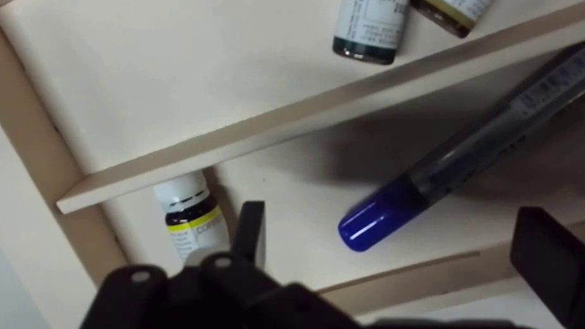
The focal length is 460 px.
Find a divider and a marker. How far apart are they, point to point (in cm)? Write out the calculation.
Divider: at (373, 92), depth ≈ 16.5 cm
Marker: at (501, 130), depth ≈ 16.7 cm
Offset in the image plane ≈ 4.8 cm
Depth offset = 16.7 − 16.5 = 0.2 cm
Total distance = √(offset in the image plane² + depth offset²) = √(4.8² + 0.2²) = 4.8 cm
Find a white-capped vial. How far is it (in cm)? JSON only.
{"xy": [192, 216], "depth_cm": 19.5}
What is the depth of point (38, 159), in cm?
19.6
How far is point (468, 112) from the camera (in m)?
0.184
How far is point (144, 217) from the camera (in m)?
0.219
